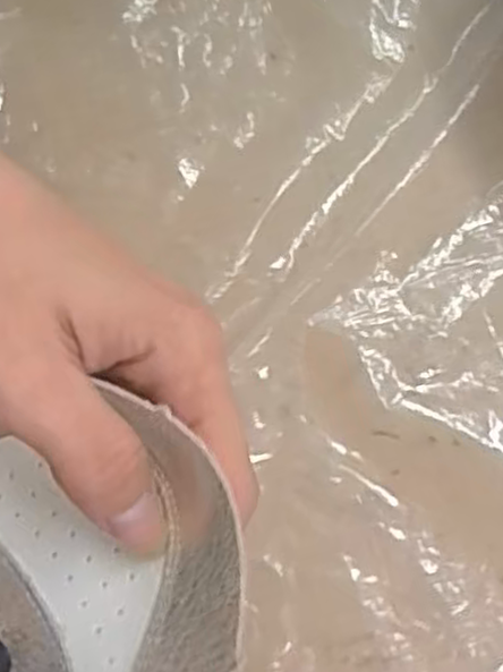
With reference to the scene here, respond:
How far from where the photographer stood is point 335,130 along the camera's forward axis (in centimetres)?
31.8

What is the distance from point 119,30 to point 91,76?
0.076 ft

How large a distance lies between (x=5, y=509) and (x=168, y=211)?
135 millimetres

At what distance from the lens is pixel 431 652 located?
30.8 cm

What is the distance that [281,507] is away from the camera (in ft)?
1.016

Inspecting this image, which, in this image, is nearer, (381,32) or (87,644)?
(87,644)

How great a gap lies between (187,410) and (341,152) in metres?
0.160

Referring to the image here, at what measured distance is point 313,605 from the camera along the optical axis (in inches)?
12.15

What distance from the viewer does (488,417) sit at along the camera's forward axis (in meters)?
0.308

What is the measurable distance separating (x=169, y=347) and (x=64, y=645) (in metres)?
0.080

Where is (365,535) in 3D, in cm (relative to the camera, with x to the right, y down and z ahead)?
(4.2, 7.1, 31.2)

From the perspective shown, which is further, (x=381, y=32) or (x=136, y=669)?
(x=381, y=32)

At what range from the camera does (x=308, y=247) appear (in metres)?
0.319

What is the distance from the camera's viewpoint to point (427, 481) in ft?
1.031

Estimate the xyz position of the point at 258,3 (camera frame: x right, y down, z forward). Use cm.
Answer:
(0.3, -14.1, 32.7)

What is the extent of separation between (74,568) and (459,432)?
0.158 meters

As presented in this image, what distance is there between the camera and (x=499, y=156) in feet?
1.058

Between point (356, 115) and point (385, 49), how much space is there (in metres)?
0.032

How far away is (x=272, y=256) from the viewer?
0.317 m

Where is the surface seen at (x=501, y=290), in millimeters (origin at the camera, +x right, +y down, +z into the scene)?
(97, -19, 316)

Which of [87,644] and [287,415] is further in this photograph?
[287,415]
